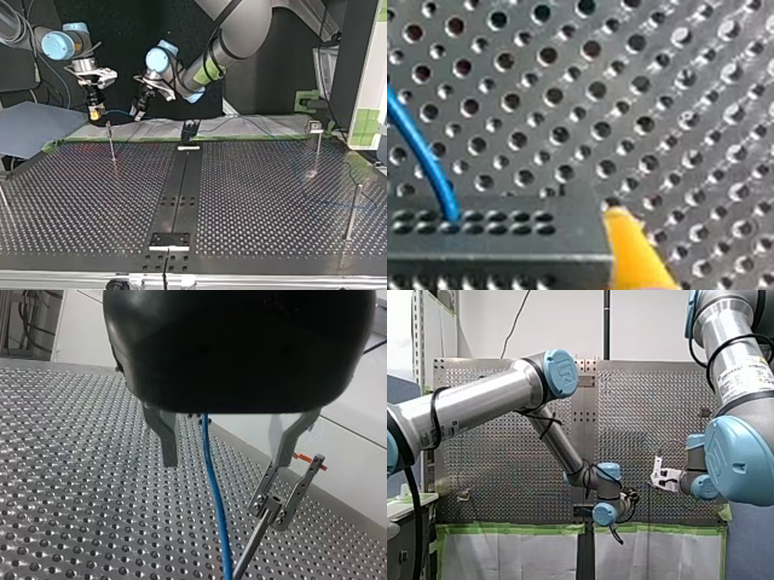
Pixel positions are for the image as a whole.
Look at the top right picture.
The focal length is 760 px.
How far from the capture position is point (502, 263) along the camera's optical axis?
0.102 meters

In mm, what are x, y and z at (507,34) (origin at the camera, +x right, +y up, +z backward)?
(-32, 50, -340)

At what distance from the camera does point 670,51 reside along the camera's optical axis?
0.347m

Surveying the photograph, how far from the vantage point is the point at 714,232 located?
0.379 meters

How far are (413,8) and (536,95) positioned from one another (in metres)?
0.068

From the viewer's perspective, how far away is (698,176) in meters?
0.369

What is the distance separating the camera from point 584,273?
10.5 centimetres

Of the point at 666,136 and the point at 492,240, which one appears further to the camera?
the point at 666,136

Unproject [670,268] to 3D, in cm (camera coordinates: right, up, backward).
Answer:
(4.3, -6.0, -38.7)

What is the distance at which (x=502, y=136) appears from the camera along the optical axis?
1.172ft

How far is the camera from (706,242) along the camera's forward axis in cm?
38.1

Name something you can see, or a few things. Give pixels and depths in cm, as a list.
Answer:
- grey connector (474, 242): 10.3 cm

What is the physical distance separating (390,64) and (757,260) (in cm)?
19.7

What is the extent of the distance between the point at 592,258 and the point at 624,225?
0.056 ft

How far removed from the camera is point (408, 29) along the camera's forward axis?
13.54 inches

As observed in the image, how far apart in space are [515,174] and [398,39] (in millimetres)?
84

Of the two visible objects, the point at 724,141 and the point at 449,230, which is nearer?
the point at 449,230

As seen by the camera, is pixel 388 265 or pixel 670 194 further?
pixel 670 194
